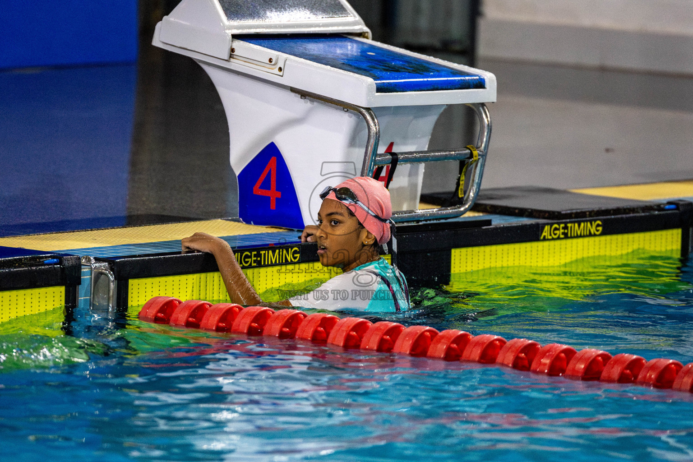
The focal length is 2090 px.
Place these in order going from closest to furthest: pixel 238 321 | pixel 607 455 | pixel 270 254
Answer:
pixel 607 455 → pixel 238 321 → pixel 270 254

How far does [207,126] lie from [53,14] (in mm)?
6847

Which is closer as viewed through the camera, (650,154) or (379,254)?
(379,254)

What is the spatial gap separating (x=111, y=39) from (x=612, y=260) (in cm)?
1744

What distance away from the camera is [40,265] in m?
9.51

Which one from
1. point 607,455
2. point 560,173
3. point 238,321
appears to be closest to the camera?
point 607,455

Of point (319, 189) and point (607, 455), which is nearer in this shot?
point (607, 455)

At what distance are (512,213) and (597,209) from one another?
0.57 m

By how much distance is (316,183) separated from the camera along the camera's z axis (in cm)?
1135

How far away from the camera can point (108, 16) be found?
2909 centimetres

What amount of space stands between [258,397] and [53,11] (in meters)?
20.8

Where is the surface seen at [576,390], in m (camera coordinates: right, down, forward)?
(0.87, 0.61, 7.93)

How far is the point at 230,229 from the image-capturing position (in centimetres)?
1186

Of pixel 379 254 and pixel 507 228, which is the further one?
pixel 507 228

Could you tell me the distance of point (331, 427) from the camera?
6.98 m

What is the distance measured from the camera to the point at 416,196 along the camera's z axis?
40.0ft

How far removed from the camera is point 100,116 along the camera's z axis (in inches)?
842

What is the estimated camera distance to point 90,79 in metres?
26.8

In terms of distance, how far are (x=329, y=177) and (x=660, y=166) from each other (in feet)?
26.3

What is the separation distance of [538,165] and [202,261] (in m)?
8.71

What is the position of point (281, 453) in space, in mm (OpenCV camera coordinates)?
(-202, 694, 6539)

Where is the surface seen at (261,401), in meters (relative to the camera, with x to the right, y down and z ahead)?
(-0.30, 0.60, 7.42)

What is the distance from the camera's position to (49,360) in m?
8.12
